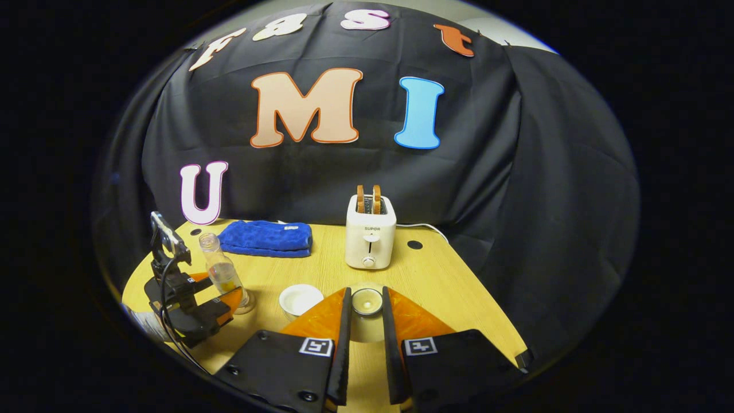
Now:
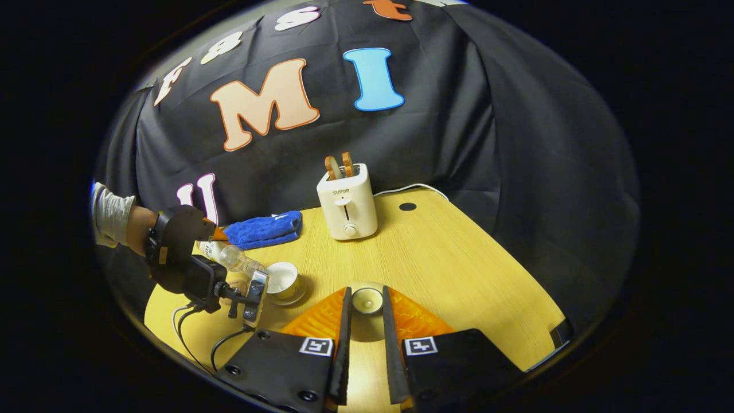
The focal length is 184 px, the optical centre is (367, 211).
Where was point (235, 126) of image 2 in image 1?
[269, 123]
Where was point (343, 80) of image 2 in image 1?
[392, 107]
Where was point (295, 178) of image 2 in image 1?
[312, 192]
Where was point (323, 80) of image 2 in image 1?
[373, 101]
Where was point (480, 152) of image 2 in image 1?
[488, 205]
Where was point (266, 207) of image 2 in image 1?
[271, 211]
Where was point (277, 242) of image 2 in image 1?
[287, 256]
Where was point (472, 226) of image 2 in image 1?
[468, 273]
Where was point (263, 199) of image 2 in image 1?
[271, 202]
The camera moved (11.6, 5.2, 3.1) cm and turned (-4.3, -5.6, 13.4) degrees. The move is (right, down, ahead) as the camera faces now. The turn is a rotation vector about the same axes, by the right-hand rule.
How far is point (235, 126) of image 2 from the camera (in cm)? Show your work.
Same point in image 1: (269, 123)
Lens distortion: too large to triangulate
Estimated depth: about 47.3 cm
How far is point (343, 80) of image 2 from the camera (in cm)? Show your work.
Same point in image 1: (392, 107)
Lens distortion: too large to triangulate
Estimated depth: about 46.5 cm
